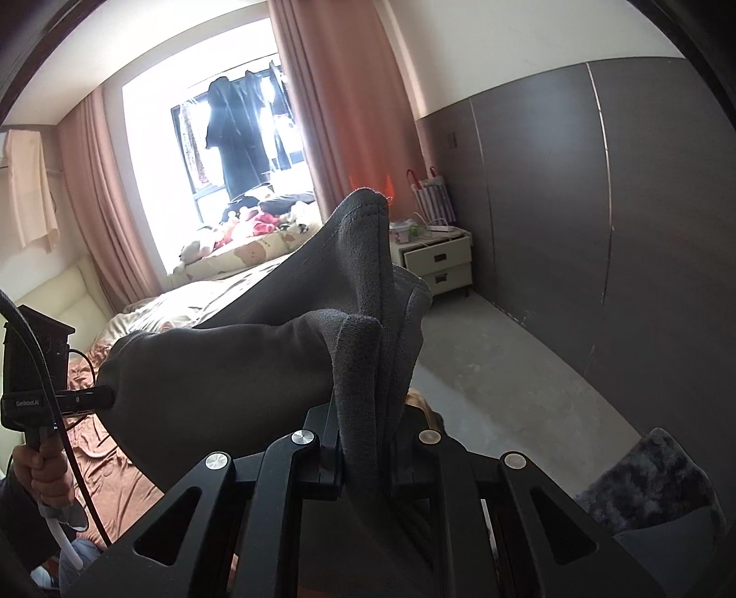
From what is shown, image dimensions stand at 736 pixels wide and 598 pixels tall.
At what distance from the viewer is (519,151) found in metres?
0.88

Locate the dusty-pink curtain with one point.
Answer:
(341, 115)

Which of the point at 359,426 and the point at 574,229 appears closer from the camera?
the point at 359,426

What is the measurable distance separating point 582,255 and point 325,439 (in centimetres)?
101.9

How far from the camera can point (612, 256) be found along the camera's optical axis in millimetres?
627

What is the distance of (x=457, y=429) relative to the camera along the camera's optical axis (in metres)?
0.91

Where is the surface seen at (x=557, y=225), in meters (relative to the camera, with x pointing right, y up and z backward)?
(0.672, 0.294, -0.839)

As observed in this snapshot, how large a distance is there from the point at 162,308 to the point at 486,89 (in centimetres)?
189.7

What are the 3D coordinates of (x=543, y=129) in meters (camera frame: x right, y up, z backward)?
(0.580, 0.589, -0.694)

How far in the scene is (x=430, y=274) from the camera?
1.77 metres

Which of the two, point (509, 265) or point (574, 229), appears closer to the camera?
point (574, 229)

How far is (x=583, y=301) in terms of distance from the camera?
828 millimetres

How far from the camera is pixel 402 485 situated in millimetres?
70

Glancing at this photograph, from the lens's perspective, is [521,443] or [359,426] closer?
[359,426]

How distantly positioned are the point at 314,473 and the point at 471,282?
1836 millimetres

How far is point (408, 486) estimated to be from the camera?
7.0cm

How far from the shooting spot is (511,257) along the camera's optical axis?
123.0cm

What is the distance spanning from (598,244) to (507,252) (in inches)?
23.18
